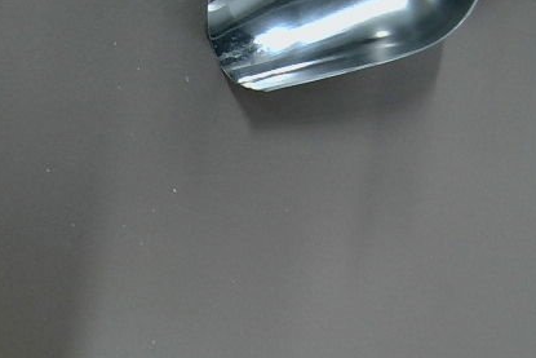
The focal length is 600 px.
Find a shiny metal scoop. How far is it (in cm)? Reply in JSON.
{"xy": [293, 20], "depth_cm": 31.6}
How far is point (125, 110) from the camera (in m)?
0.331
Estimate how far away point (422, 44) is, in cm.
31.0
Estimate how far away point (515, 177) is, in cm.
35.1
